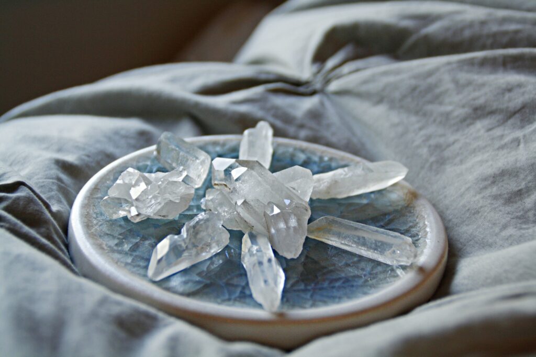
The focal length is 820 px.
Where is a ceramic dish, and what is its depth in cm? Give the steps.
Position in the image: (224, 277)
Endpoints: (68, 243), (444, 267)
Size in pixels = √((444 - 68)² + (267 - 243)²) = 377 px
True size ≈ 14.4 cm
Depth = focal length · true size / size in pixels = 820 · 14.4 / 377 = 31.3 cm
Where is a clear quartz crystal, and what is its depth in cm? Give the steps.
Position in the image: (364, 240)
Endpoints: (309, 224), (415, 254)
Size in pixels = √((415 - 309)² + (254 - 224)²) = 110 px
True size ≈ 4.4 cm
Depth = focal length · true size / size in pixels = 820 · 4.4 / 110 = 32.8 cm
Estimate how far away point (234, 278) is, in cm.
30.9
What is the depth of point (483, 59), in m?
0.425
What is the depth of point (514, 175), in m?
0.355
